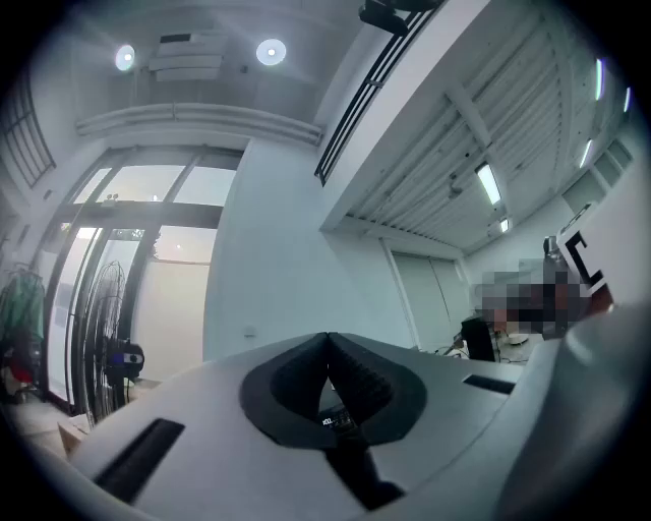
Give me the depth of the spot at (233, 293).
Answer:
4.1 ft, roughly.
Where along the depth axis is the spot at (417, 126), counting from the camera?
Answer:
3.3 ft from the camera.
How much distance separates the camera from the spot at (332, 116)?
Answer:
It's 8.5 ft away.
Quick one: depth of the spot at (422, 137)?
Answer:
I'd say 4.1 ft.
Compute the depth difference, the spot at (406, 288) minus the spot at (387, 196).
Answer:
It's 1.7 ft deeper.
How far off is the spot at (258, 135) from whoever took this picture?
Answer:
About 8.3 ft.
